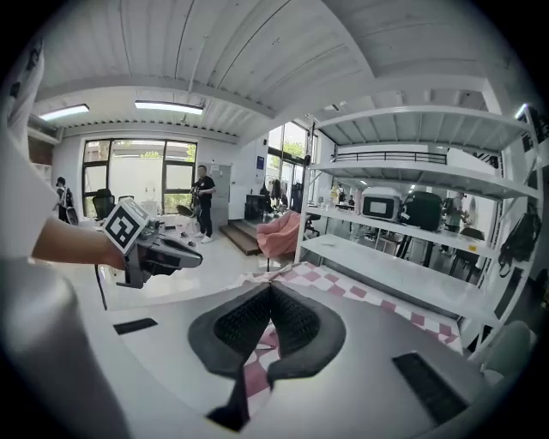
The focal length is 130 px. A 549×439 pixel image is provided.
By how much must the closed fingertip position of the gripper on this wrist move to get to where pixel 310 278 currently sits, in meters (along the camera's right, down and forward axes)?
(0.186, 0.240, 0.459)

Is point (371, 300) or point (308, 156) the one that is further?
point (308, 156)

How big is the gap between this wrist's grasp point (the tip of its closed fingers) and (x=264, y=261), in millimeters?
2127

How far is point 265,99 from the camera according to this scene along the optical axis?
1906 millimetres

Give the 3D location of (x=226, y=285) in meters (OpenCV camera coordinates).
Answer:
(-0.565, 0.871, 1.459)

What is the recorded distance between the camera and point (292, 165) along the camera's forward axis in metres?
5.62

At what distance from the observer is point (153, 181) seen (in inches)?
107.82

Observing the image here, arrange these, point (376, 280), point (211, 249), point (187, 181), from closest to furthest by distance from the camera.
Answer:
point (376, 280)
point (211, 249)
point (187, 181)

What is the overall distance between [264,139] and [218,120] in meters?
2.05

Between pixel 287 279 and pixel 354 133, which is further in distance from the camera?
pixel 354 133

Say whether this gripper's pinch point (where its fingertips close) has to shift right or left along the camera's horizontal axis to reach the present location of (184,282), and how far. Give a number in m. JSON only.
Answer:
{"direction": "left", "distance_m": 1.151}

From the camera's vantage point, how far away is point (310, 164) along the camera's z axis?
1179 millimetres

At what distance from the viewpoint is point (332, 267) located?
1.63m

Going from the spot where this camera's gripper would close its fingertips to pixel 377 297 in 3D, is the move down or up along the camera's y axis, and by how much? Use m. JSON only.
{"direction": "down", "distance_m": 0.290}

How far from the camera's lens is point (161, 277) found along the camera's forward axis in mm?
1385

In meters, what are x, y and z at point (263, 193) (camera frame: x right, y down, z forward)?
(-0.303, -0.838, 4.652)

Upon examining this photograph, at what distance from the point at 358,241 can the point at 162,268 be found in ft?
11.17

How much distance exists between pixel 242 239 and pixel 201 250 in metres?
0.87

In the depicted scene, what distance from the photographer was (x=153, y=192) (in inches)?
101.91

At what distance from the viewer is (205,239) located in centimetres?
264.1

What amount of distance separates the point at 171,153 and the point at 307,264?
4.34 metres

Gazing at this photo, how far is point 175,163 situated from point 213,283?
11.565 ft

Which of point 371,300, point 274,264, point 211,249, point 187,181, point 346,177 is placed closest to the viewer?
point 371,300

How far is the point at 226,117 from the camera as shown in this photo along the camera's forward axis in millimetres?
2516

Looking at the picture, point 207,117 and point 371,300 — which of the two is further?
point 207,117

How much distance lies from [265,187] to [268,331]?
4.61 metres

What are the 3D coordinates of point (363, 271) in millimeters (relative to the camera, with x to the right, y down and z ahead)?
(702, 424, 833)
